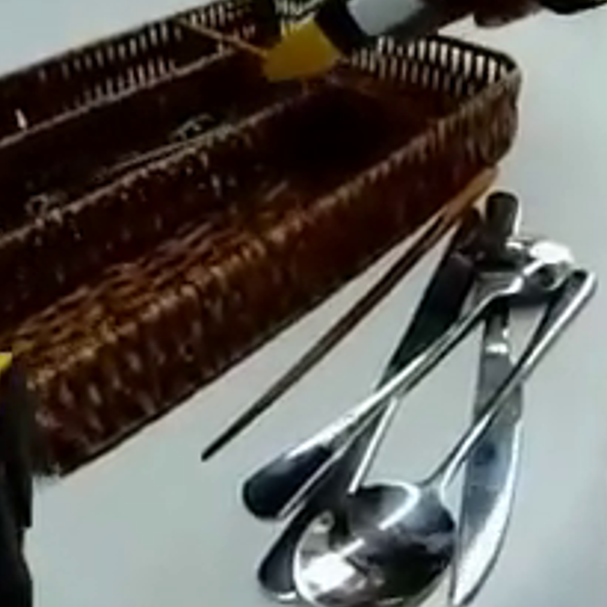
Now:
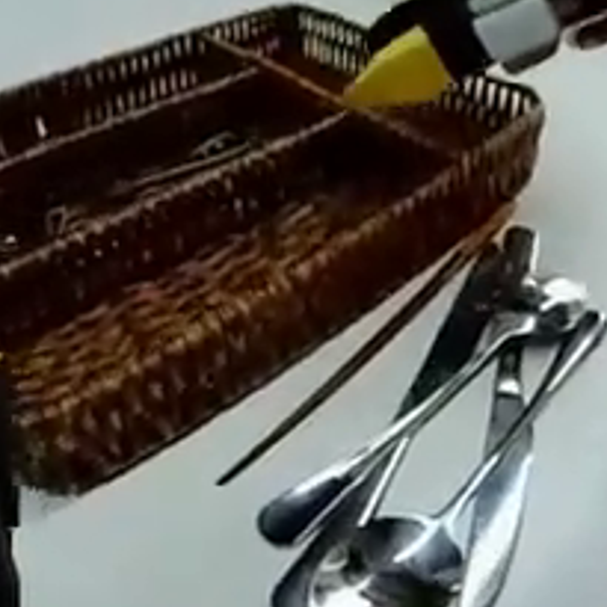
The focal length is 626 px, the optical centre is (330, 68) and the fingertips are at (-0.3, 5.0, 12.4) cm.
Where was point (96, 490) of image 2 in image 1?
[79, 469]
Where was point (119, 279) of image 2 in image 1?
[100, 261]
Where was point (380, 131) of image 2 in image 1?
[359, 102]
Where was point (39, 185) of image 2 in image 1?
[18, 172]
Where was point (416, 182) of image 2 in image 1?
[391, 147]
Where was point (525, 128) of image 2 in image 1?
[502, 93]
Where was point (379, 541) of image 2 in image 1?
[366, 507]
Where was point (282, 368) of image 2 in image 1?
[263, 340]
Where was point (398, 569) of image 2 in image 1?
[385, 534]
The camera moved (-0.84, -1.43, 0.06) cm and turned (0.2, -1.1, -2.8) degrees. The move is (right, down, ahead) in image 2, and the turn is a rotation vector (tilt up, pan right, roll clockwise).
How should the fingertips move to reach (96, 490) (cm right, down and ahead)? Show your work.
Match in image 1: (79, 469)
Lens distortion: too large to triangulate
Estimated depth ~ 18.5 cm
Right of the camera ~ -8.9 cm
Down from the camera ~ 15.9 cm
From the fingertips = (right, down, depth) - fingertips = (-8.9, 15.9, 18.5) - (-0.3, 5.0, 12.4) = (-8.6, 10.9, 6.1) cm
Between the fingers? no
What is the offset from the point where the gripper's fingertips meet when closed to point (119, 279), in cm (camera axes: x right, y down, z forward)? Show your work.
Match in image 1: (100, 261)
Lens distortion: too large to triangulate
Estimated depth ~ 27.5 cm
Right of the camera ~ -10.1 cm
Down from the camera ~ 10.1 cm
From the fingertips = (right, down, depth) - fingertips = (-10.1, 10.1, 27.5) - (-0.3, 5.0, 12.4) = (-9.8, 5.1, 15.1) cm
Between the fingers? no
